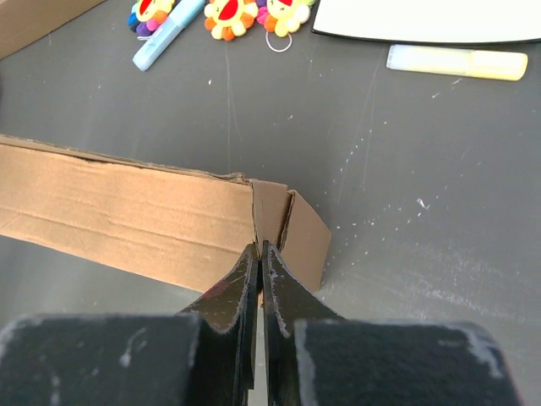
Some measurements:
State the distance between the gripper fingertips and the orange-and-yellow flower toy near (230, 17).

32.9 cm.

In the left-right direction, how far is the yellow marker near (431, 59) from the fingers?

15.7 cm right.

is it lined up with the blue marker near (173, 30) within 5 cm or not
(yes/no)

No.

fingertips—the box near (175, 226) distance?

5.5 cm.

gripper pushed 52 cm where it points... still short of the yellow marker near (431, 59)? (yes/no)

No.

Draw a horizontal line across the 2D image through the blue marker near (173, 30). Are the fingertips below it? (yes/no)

Yes.

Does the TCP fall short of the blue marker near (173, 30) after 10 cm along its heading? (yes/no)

Yes.

